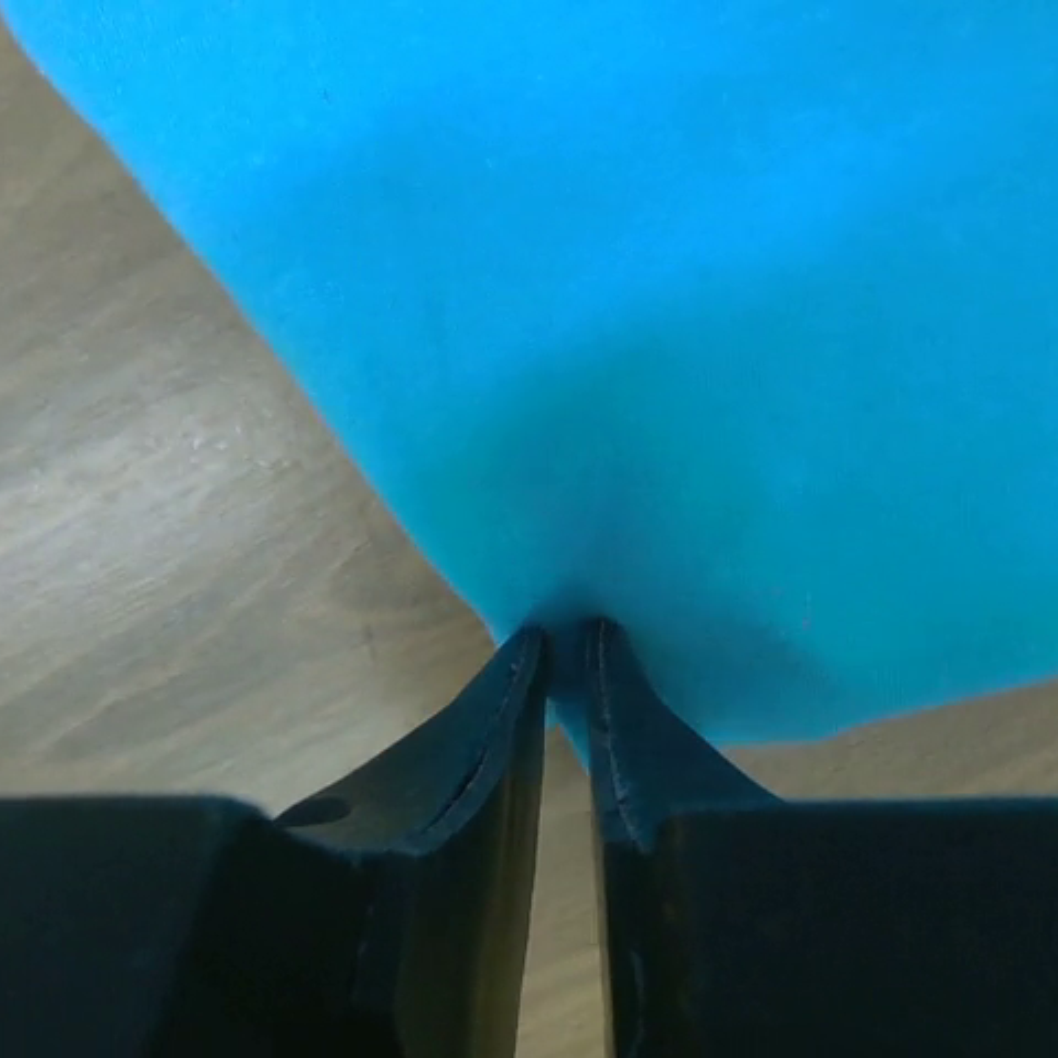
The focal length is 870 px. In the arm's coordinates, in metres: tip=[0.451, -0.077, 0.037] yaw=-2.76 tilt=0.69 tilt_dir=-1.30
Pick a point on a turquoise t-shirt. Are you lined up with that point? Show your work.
Turquoise t-shirt: pixel (768, 331)
Going straight down, the gripper lands at: (564, 647)
Error right in the image ≈ 0.032 m
Error up in the image ≈ 0.052 m
Image right, in the arm's axes = (cos(yaw), sin(yaw)) = (cos(-2.76), sin(-2.76)) = (-0.928, -0.372)
Image up, in the arm's axes = (-sin(yaw), cos(yaw)) = (0.372, -0.928)
Move = error right × image right + error up × image up = 0.032 × (-0.928, -0.372) + 0.052 × (0.372, -0.928) = (-0.010, -0.060) m
Goal = tip + move = (0.451, -0.077) + (-0.010, -0.060) = (0.441, -0.137) m
Length of the move = √((-0.010)² + (-0.060)²) = 0.061 m
Lined up (within 0.02 m)? 0.061 ≥ 0.02, so no
